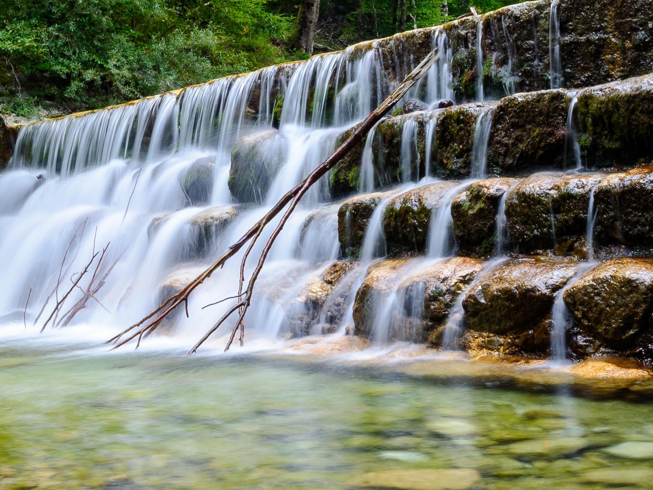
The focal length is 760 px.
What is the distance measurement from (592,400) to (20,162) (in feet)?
31.2

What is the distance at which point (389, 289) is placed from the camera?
240 inches

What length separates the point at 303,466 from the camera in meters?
3.29

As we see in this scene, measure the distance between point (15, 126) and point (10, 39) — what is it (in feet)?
4.50

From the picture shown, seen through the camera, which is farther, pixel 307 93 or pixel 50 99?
pixel 50 99

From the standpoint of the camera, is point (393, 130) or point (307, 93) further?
point (307, 93)

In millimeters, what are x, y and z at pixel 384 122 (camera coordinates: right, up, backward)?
(551, 1276, -7886)

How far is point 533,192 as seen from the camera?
596cm

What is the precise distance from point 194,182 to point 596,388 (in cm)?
592

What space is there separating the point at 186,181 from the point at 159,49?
13.4 feet

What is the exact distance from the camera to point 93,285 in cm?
861

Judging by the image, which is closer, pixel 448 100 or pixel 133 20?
pixel 448 100

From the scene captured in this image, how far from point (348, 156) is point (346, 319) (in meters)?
2.30

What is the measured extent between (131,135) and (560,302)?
728 centimetres

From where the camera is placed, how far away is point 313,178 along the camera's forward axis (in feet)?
10.4

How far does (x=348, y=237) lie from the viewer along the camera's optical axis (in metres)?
6.99

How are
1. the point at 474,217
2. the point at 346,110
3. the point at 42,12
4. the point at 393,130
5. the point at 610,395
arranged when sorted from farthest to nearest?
the point at 42,12 > the point at 346,110 > the point at 393,130 > the point at 474,217 > the point at 610,395

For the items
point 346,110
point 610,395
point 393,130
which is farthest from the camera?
point 346,110

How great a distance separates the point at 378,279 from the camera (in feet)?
20.5

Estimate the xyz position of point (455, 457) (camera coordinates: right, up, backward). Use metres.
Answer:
(0.49, -0.83, -3.36)

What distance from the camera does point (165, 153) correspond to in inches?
414

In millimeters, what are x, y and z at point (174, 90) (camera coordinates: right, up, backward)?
(-2443, 2483, -11823)

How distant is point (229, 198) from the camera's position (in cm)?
909
